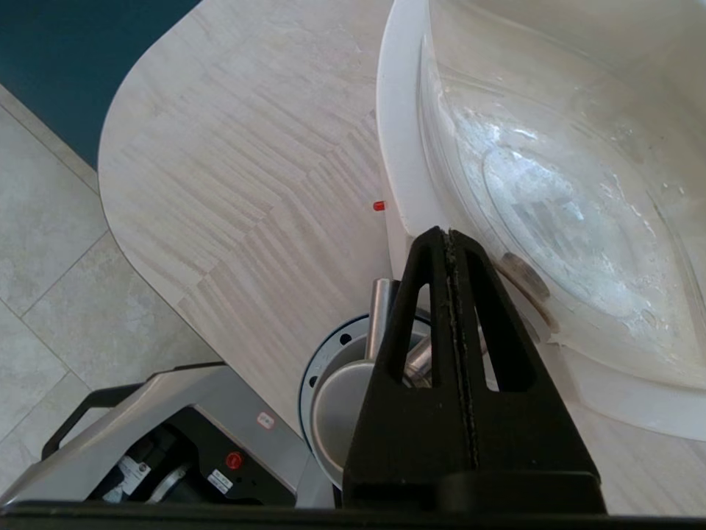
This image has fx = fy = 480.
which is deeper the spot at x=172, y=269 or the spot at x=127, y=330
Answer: The spot at x=127, y=330.
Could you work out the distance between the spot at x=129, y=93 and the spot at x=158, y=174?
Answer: My estimate is 8.7 cm.
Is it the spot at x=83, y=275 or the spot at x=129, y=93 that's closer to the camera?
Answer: The spot at x=129, y=93 sits closer.
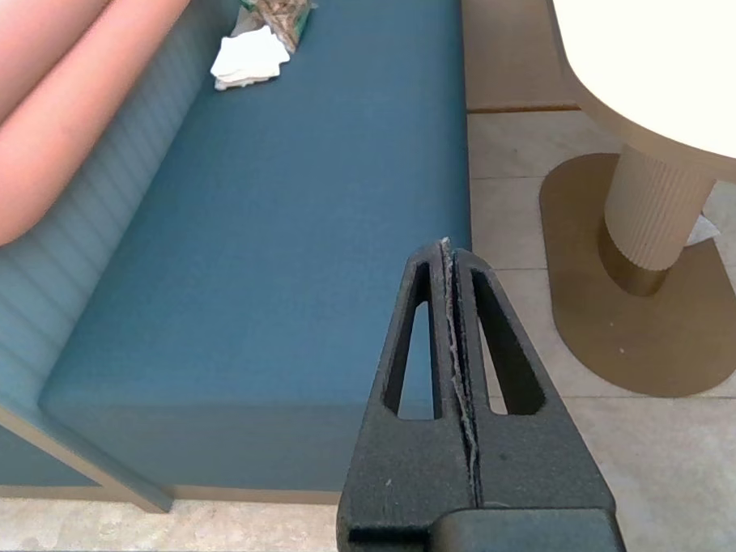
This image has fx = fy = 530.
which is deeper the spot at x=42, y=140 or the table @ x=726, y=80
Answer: The spot at x=42, y=140.
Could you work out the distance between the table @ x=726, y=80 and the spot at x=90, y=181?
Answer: My estimate is 70.4 cm.
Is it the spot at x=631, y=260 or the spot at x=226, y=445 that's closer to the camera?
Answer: The spot at x=226, y=445 sits closer.
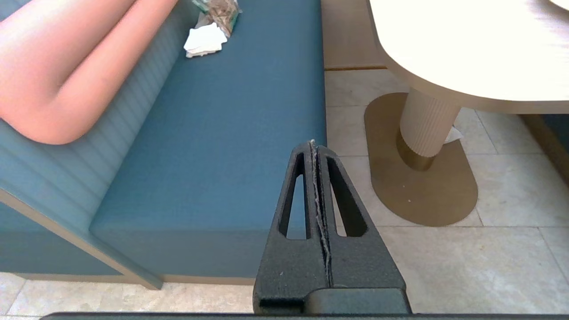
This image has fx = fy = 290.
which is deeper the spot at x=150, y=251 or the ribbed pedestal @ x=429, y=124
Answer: The ribbed pedestal @ x=429, y=124.
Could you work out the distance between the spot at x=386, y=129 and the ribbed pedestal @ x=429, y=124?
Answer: My estimate is 29.7 cm.
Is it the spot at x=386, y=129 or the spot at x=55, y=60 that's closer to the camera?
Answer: The spot at x=55, y=60 sits closer.
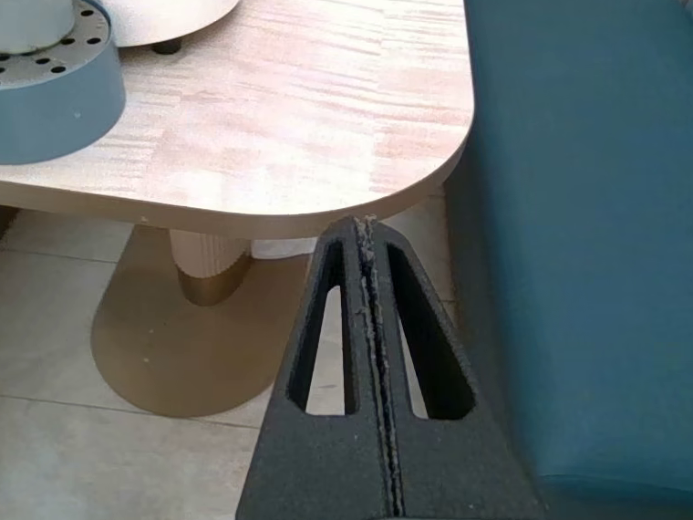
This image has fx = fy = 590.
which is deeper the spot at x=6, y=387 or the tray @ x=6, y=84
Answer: The spot at x=6, y=387.
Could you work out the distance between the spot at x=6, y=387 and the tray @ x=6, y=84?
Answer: My estimate is 81.8 cm.
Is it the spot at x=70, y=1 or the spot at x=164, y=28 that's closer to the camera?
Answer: The spot at x=70, y=1 sits closer.
